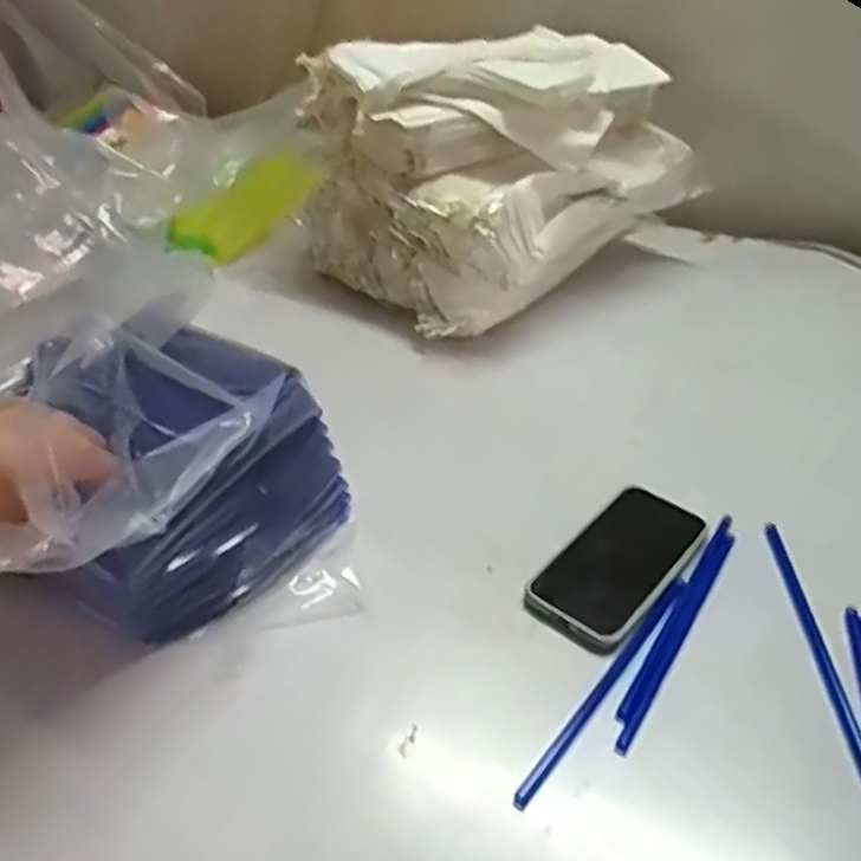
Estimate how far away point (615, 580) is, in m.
0.61
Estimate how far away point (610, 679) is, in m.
0.53
